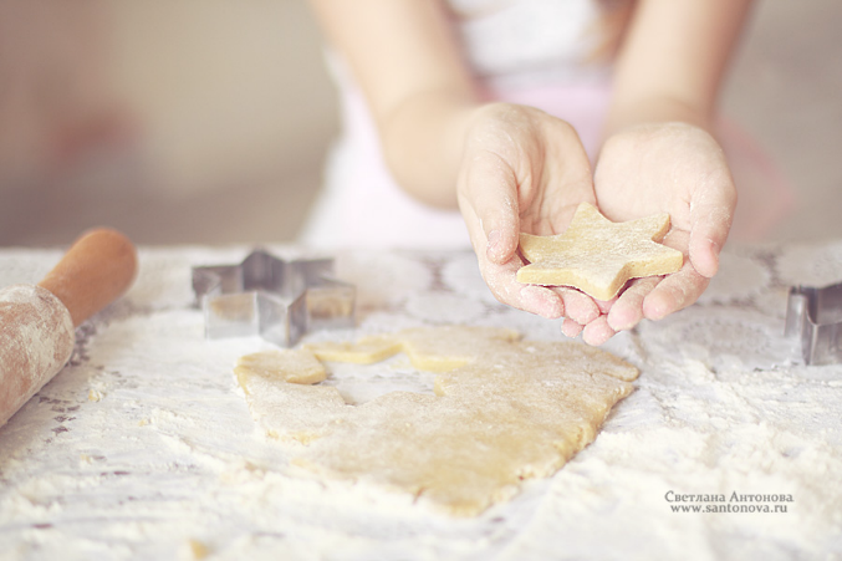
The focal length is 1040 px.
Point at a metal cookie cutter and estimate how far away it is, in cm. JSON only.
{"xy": [272, 297], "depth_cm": 53.9}
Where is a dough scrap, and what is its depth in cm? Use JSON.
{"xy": [454, 423], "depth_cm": 44.3}
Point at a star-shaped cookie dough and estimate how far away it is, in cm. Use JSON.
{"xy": [598, 253], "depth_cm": 48.6}
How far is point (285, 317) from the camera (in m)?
0.53
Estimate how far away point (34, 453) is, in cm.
43.4
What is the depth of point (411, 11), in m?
0.72
